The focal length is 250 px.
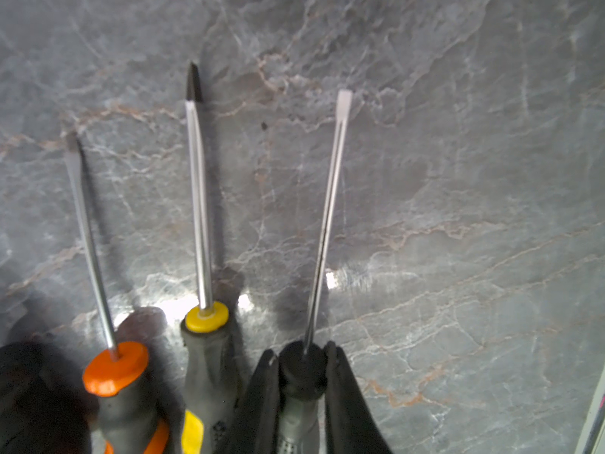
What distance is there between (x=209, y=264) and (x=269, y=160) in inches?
1.53

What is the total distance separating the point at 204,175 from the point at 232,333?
0.201 ft

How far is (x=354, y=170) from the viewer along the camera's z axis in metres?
0.09

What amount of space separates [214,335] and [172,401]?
0.192 feet

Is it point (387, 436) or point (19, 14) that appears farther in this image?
point (387, 436)

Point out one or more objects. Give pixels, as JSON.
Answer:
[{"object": "screwdriver", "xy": [302, 377]}]

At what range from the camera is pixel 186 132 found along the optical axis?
3.02 inches

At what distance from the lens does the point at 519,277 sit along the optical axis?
0.11m

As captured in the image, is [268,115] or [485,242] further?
[485,242]

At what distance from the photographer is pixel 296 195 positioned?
86 mm

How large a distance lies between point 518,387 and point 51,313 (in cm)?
21.1

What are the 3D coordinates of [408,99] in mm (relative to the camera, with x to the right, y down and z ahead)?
(33, -37, 79)

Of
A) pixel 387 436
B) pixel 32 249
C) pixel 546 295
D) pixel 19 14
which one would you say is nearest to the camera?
pixel 19 14

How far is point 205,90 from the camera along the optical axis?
0.07 metres

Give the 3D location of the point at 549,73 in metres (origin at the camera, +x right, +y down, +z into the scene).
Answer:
(0.077, -0.045, 0.080)

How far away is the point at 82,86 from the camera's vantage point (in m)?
0.07

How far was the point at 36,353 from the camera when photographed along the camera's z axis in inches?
3.77

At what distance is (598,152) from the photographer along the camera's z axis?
0.09 meters
